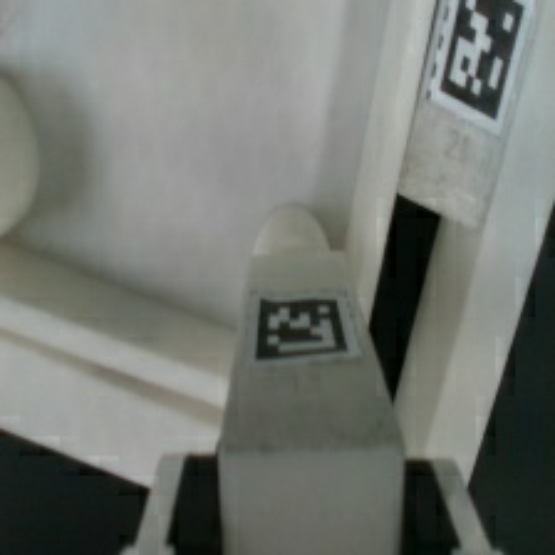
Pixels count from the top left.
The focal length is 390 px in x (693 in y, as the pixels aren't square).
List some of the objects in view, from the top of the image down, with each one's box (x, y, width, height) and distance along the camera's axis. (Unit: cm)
1. white round object: [0, 79, 40, 156], 13.8 cm
2. white round object: [253, 206, 77, 49], 14.3 cm

